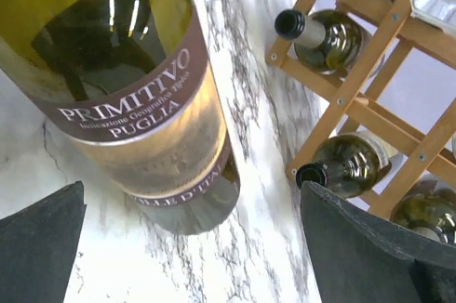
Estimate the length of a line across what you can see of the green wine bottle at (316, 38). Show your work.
Actual size ≈ 6.7 cm
Opposite edges: (301, 61), (335, 10)
Size in the image = √((335 - 301)² + (61 - 10)²) = 61 px
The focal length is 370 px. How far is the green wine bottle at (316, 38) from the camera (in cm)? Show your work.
Depth = focal length × actual size / size in the image = 370 × 6.7 / 61 = 40.6 cm
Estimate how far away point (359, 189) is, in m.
0.399
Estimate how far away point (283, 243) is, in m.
0.441
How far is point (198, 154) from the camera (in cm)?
17.1
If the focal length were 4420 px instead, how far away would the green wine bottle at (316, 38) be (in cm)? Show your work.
Depth = focal length × actual size / size in the image = 4420 × 6.7 / 61 = 485.5 cm
